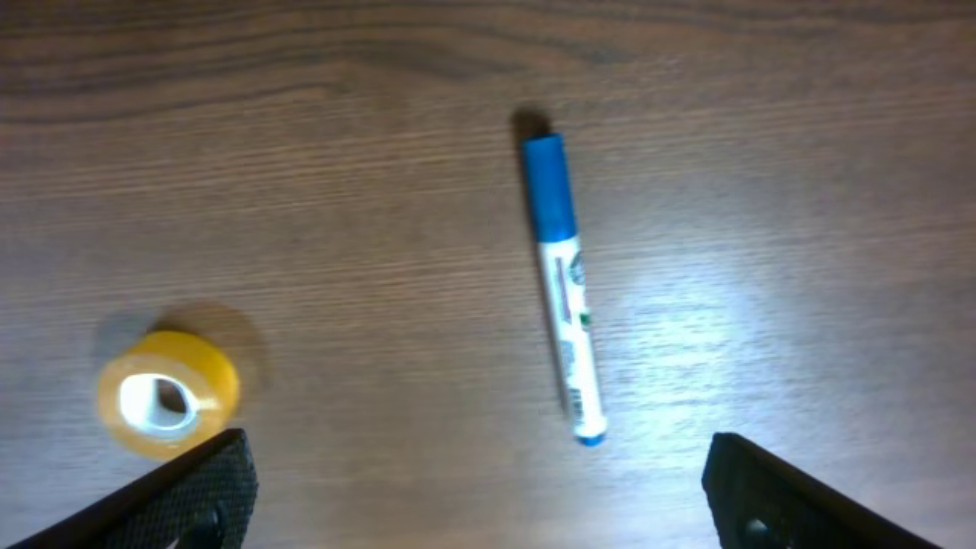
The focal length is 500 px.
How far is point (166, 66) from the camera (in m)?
0.17
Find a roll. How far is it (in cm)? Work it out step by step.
Pixel: (171, 382)
Opposite edges: (111, 435), (223, 355)
Size in the image = √((223 - 111)² + (435 - 355)²) = 138 px
Physical size ≈ 5.9 cm
Depth = focal length · physical size / size in the image = 500 · 5.9 / 138 = 21.4 cm
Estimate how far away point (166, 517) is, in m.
0.07
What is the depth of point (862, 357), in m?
0.22
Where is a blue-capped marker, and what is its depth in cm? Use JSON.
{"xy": [551, 200], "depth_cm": 17.9}
